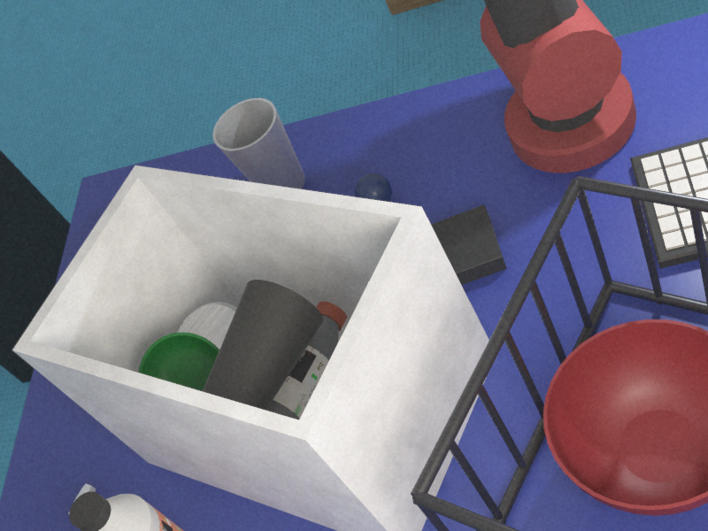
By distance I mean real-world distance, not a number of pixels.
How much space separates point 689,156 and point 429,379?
0.349m

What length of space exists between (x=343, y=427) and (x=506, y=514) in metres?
0.190

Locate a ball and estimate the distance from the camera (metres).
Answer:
(373, 188), 1.045 metres

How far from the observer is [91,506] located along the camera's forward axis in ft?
2.605

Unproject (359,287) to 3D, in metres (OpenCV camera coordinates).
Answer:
(0.005, 0.019, 0.892)

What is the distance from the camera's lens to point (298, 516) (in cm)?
89.1

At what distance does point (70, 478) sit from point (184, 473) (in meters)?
0.140

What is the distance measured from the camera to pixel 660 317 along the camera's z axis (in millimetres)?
876

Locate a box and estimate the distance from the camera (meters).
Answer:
(470, 244), 0.973 meters

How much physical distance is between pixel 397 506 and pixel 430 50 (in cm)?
194.3

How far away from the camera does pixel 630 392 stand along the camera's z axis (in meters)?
0.831

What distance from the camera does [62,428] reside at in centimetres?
105.9

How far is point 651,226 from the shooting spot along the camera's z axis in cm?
91.7

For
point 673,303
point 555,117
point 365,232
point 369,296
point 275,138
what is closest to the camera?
point 369,296

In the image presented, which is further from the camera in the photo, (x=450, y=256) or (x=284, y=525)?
(x=450, y=256)

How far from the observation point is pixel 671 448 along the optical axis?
0.800 metres

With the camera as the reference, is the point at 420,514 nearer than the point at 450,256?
Yes

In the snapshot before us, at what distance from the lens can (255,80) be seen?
2.783 metres

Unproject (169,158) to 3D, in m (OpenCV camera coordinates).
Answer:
(-0.232, -0.134, 1.258)
